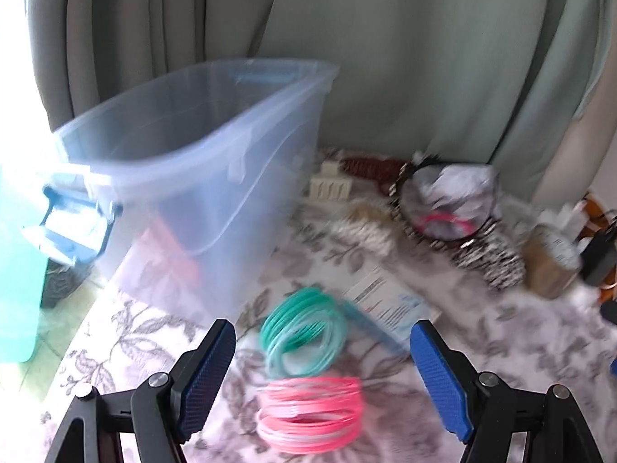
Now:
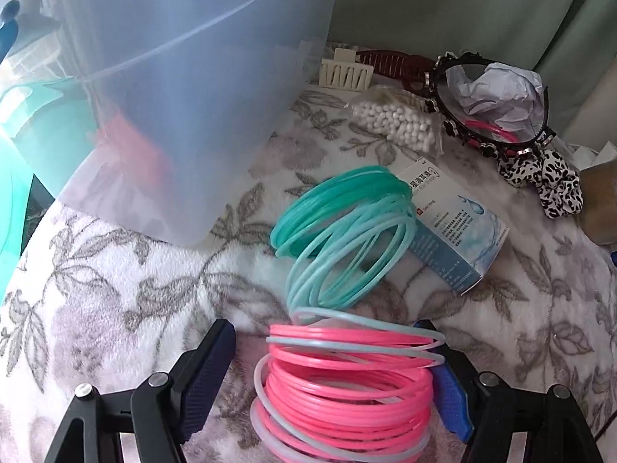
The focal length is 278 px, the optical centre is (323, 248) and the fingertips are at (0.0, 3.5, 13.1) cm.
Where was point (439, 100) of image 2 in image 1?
[401, 208]
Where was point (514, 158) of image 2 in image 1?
[461, 249]
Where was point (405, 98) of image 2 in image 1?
[373, 211]
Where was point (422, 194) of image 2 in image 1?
[374, 296]
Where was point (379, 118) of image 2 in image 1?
[351, 233]
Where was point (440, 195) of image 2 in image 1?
[385, 296]
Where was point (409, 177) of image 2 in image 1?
[366, 284]
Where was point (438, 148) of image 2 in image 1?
[394, 254]
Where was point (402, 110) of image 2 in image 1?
[368, 225]
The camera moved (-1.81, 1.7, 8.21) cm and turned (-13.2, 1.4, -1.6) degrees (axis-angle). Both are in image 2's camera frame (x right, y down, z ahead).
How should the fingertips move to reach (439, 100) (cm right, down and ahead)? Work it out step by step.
Match in image 1: (401, 208)
Lens distortion: too large to triangulate
Depth ≈ 19.2 cm
Right of the camera ≈ 9.6 cm
Down from the camera ≈ -12.3 cm
From the fingertips = (right, down, depth) - fingertips = (9.6, -12.3, 19.2) - (0.0, 3.5, 13.1) = (9.6, -15.8, 6.1) cm
Between the fingers? no
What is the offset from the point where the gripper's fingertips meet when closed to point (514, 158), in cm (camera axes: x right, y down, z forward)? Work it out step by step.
Match in image 1: (461, 249)
Lens distortion: too large to triangulate
Depth ≈ 17.7 cm
Right of the camera ≈ 15.5 cm
Down from the camera ≈ -7.3 cm
From the fingertips = (right, down, depth) - fingertips = (15.5, -7.3, 17.7) - (0.0, 3.5, 13.1) = (15.5, -10.8, 4.6) cm
Between the fingers? no
